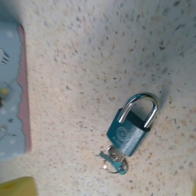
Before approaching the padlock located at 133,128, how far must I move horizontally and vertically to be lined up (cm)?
Just 1.2 centimetres to the right and 1.3 centimetres up.
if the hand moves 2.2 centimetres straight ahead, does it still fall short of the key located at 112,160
yes
